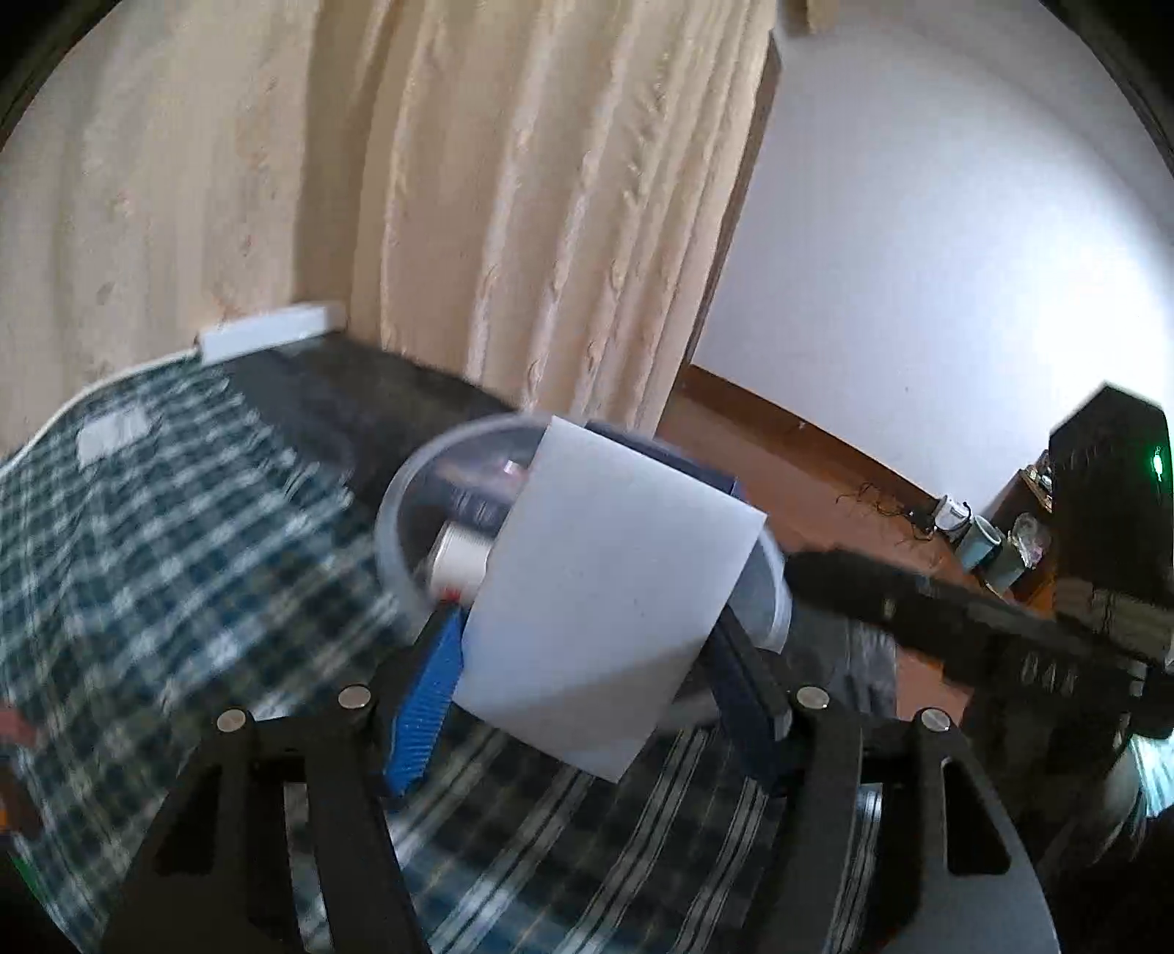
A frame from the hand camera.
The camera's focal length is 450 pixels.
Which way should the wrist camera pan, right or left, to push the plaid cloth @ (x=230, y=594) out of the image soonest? right
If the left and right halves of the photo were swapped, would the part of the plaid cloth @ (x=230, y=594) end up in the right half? yes
